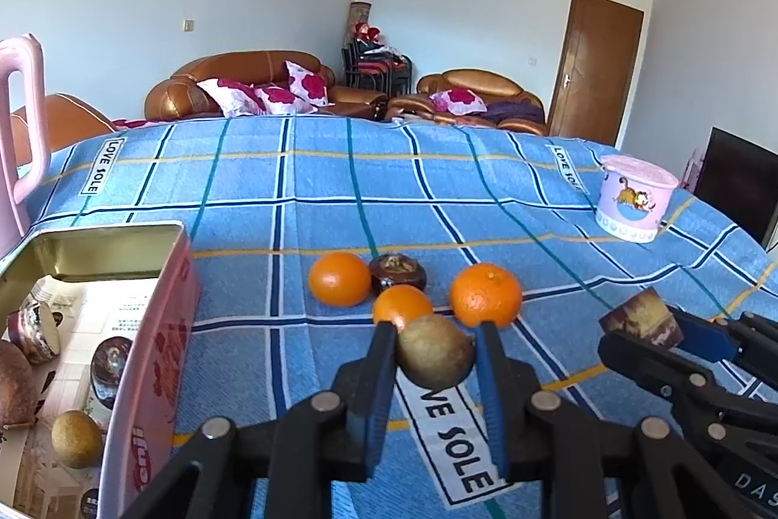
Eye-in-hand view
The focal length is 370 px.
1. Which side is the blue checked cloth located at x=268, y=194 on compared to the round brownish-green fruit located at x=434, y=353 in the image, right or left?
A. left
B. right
A. left
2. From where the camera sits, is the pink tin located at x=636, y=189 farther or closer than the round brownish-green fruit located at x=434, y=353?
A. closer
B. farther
B. farther
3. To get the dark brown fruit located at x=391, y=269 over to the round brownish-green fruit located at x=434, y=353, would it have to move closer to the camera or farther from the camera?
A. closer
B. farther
A. closer
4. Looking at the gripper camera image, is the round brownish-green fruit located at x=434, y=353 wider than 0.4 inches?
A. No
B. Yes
B. Yes
